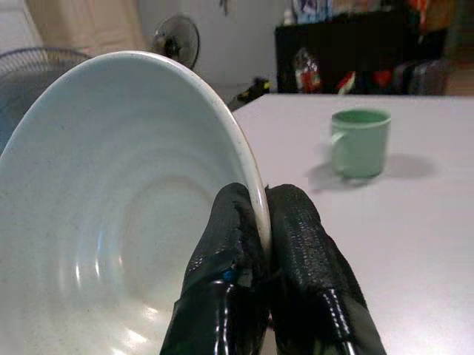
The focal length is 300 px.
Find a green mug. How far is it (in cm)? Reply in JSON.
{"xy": [361, 129], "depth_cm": 37.6}
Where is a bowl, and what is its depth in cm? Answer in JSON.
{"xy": [117, 162], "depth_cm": 15.8}
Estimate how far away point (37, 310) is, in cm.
14.8
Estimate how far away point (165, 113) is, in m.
0.13
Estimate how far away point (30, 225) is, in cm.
15.6
